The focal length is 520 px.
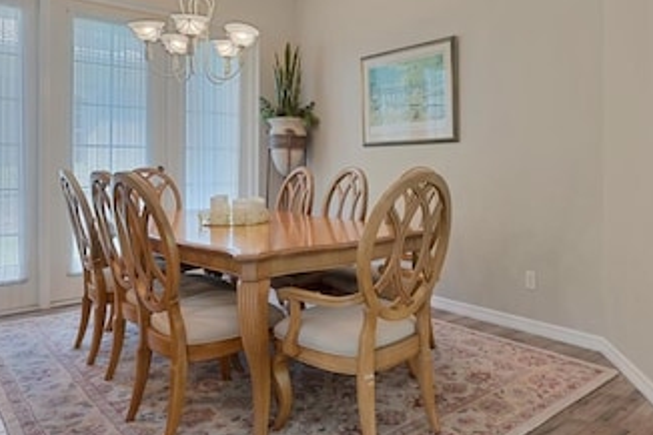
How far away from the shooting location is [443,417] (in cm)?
220

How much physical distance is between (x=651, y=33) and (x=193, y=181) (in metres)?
3.75

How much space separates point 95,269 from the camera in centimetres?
289

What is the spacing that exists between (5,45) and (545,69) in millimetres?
3731

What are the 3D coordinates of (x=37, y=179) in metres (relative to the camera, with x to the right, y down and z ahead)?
(-2.04, -0.31, 4.14)

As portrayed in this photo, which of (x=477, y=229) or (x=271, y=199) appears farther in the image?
(x=271, y=199)

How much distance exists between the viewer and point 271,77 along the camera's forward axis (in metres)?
5.07

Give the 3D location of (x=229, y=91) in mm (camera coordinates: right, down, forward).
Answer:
(-860, -1189, 4945)

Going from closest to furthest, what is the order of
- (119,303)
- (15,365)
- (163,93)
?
(119,303) → (15,365) → (163,93)

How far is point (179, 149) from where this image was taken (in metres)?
4.67

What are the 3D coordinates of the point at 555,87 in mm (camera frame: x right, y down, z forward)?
(1410, -797, 2973)

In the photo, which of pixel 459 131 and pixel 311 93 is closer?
pixel 459 131

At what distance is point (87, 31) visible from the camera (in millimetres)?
4212

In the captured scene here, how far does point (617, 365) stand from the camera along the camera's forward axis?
8.63 feet

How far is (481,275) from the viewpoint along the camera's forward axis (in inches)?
142

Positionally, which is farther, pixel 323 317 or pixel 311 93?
pixel 311 93

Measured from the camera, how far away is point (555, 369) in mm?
2635

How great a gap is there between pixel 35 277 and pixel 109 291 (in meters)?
1.43

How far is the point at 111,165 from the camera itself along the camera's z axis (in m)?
4.40

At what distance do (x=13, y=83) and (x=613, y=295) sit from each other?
422 cm

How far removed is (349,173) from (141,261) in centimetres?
157

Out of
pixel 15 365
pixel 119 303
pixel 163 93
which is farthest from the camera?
pixel 163 93

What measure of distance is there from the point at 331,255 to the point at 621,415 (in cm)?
141
